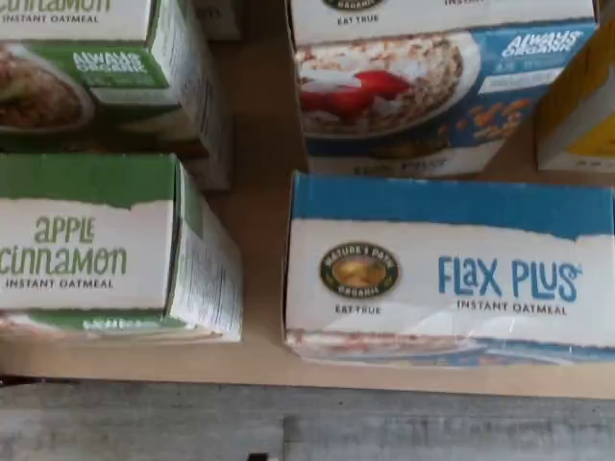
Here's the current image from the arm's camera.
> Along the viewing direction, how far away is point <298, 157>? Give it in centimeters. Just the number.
43.6
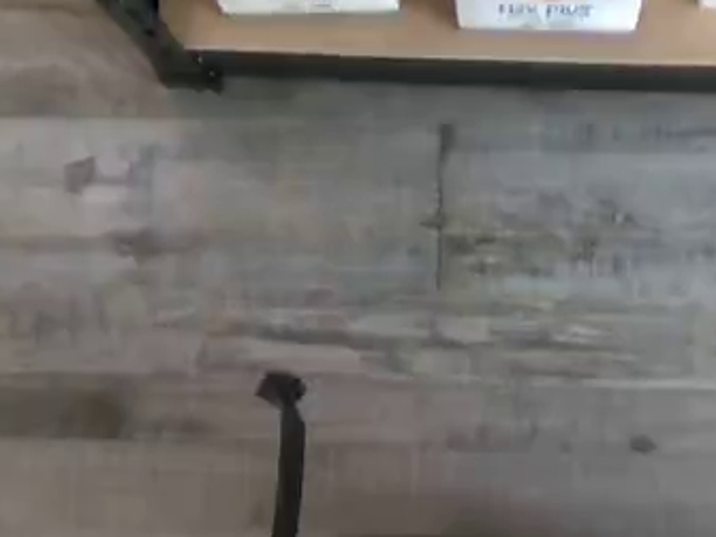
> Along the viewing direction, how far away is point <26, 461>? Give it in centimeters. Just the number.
99.7
